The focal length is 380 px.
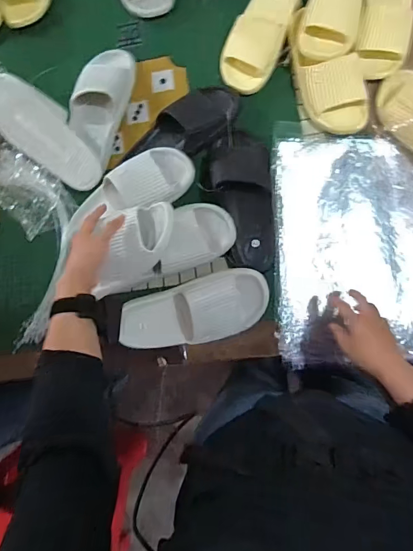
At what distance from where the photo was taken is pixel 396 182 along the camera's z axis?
0.649 metres

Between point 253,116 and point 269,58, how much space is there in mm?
109

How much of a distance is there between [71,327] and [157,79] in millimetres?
509

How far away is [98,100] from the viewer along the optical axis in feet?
2.322

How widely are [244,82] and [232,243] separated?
300mm

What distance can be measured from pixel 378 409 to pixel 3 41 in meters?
0.975

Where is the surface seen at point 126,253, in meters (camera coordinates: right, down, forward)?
(-0.119, -0.035, 0.580)

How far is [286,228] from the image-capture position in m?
0.655

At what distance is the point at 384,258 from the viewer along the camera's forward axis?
651 millimetres

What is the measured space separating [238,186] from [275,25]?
11.85 inches

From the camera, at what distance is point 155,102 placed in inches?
28.86

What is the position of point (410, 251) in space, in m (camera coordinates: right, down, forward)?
(0.353, -0.042, 0.647)

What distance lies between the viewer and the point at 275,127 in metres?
0.641

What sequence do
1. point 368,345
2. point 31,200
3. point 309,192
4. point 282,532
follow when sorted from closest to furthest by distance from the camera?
point 282,532 → point 368,345 → point 309,192 → point 31,200

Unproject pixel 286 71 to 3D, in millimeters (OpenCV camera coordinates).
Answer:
(148, -376, 671)

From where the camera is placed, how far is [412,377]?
0.481 metres

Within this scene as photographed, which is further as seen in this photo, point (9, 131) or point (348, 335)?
point (9, 131)

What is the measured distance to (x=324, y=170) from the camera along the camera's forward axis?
0.654m

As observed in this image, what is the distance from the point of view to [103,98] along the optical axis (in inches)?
27.89

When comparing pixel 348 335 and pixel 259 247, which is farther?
pixel 259 247

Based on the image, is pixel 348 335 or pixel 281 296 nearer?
pixel 348 335

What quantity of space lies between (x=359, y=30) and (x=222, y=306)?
53.4 cm

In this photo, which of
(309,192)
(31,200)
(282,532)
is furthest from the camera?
(31,200)
